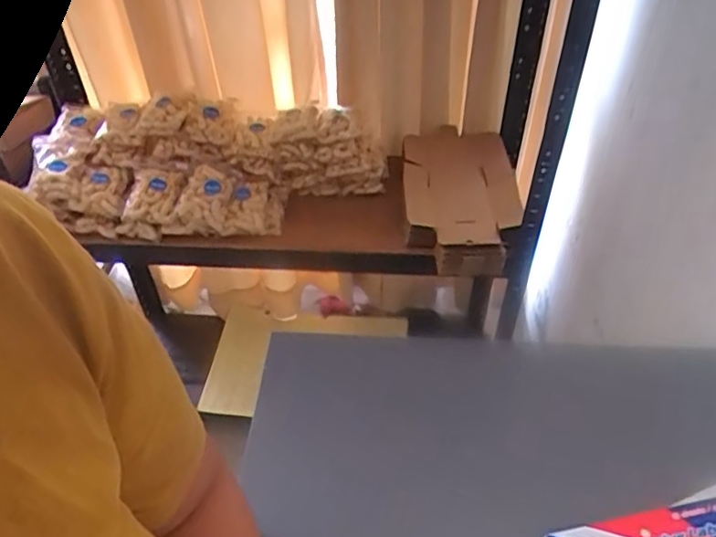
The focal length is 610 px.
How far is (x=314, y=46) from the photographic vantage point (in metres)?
1.007

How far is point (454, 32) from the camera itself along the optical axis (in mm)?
849

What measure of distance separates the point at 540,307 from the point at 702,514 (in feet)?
3.110

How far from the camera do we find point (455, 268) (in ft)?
3.142

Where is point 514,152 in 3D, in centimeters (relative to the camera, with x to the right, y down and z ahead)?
(26.3, -19.4, 102.2)

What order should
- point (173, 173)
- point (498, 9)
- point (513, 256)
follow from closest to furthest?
point (498, 9) → point (513, 256) → point (173, 173)

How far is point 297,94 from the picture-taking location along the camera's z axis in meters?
1.059

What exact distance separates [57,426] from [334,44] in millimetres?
892

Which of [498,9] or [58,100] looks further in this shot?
[58,100]

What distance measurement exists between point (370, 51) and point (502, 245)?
0.367 m

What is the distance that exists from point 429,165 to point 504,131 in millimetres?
137

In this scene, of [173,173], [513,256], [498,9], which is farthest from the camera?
[173,173]

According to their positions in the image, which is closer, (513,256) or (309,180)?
(513,256)

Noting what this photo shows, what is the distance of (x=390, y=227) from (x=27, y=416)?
82.8 centimetres

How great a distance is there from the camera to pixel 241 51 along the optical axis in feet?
3.347

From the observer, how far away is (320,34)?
100.7 cm

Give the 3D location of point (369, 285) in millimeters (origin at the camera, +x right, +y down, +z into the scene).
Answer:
(27, 41, 1463)

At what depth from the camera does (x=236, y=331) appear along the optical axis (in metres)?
1.501

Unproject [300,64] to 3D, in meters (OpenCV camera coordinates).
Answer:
(-0.096, -0.345, 1.028)

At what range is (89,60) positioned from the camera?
1.081 m

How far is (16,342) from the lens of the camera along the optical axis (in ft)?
0.733

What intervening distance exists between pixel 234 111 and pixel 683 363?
31.72 inches
